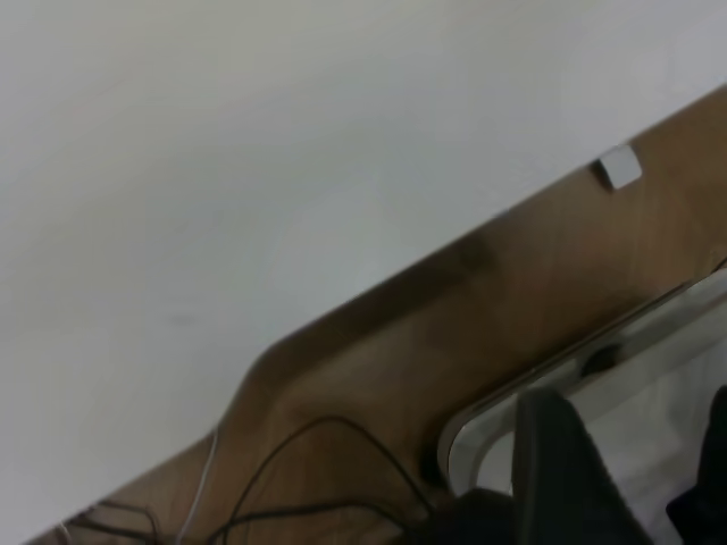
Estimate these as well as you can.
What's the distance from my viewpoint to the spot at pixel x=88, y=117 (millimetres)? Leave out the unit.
346
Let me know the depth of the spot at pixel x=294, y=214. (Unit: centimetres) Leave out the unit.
36
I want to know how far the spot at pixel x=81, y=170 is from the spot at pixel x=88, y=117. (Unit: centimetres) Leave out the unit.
3
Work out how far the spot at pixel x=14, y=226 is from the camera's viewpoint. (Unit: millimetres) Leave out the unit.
339
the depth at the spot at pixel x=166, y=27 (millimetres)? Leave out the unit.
351
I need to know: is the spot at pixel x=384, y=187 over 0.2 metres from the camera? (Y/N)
Y
